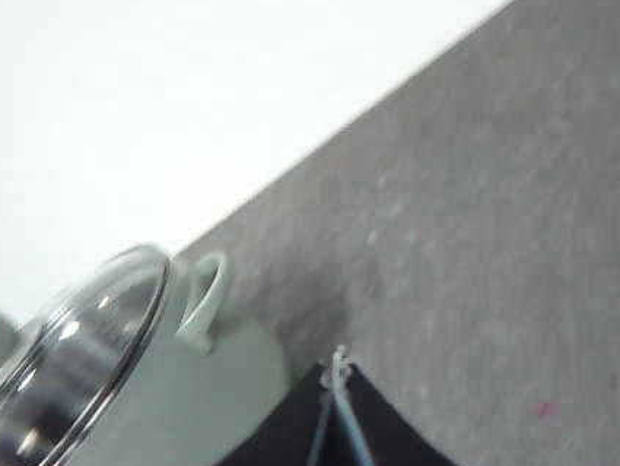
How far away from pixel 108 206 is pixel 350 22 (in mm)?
379

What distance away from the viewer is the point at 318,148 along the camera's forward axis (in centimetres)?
81.8

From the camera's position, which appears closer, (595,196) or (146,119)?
(595,196)

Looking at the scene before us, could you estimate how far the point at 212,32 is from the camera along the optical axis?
0.73m

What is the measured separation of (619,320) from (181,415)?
249 millimetres

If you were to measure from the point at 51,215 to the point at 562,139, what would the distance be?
64.0 centimetres

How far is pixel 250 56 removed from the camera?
2.442ft

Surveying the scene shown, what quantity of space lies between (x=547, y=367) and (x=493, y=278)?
0.09m

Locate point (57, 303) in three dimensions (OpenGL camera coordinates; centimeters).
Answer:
(-18.6, -5.2, -49.6)

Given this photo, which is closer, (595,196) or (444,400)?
(444,400)

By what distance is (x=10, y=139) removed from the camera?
79.6 cm

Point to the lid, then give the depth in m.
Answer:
(59,368), 0.487 m

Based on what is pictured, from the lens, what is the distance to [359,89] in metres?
0.77

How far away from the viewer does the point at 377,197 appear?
0.62 meters

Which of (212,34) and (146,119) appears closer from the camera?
(212,34)

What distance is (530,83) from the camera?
22.02 inches

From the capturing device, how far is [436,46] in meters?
0.74

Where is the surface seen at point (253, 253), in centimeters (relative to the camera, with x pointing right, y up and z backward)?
(-6.3, -2.3, -73.6)
